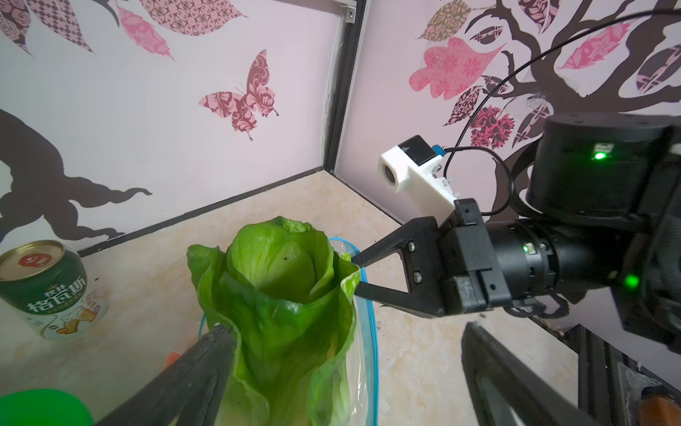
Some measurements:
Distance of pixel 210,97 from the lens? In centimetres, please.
47.8 centimetres
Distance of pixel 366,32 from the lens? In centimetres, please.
60.5 centimetres
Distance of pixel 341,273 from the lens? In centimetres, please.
16.0 centimetres
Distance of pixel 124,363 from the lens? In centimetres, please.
30.2 centimetres
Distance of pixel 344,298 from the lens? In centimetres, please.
13.5 centimetres
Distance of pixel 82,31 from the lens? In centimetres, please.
32.0 centimetres
